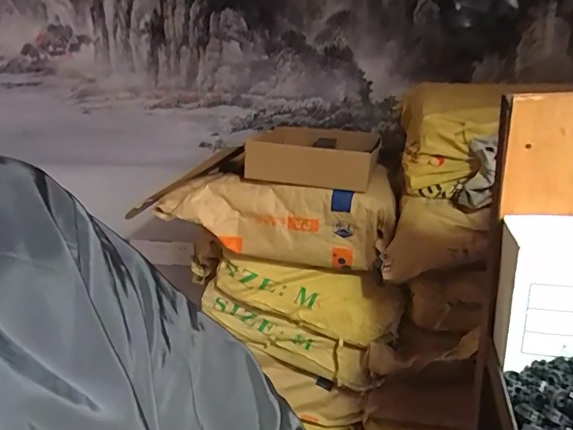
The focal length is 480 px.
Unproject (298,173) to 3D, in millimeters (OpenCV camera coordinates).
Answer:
(26, -90, 1039)

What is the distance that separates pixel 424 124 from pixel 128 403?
92.0 cm

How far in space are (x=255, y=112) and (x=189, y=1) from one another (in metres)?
0.395

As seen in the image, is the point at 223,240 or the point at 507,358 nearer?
the point at 507,358

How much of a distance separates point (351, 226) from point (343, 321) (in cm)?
23.5

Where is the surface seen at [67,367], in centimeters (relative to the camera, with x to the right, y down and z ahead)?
(-8.3, 5.8, 18.0)

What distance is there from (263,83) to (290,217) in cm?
64.4

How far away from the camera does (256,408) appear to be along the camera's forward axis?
29.9 centimetres

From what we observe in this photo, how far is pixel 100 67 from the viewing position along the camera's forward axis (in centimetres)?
165.2

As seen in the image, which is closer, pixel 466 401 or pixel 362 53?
pixel 466 401

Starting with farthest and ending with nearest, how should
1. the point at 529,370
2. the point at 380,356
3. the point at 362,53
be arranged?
1. the point at 362,53
2. the point at 380,356
3. the point at 529,370

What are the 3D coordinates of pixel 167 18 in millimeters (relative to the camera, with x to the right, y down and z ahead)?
(-384, -633, 1539)

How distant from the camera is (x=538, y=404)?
0.435 m

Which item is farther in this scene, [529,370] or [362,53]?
[362,53]

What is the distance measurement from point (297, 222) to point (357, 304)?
0.767 feet

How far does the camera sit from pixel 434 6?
130.5 cm

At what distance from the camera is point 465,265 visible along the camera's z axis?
3.129 feet

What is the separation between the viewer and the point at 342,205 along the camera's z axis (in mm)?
1014

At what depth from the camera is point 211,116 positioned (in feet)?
5.366

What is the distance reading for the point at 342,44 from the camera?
4.611 ft

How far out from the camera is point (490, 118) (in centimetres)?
94.0

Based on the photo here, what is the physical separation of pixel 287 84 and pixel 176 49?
1.274 feet

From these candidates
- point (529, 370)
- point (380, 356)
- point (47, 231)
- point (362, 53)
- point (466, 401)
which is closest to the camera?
point (47, 231)
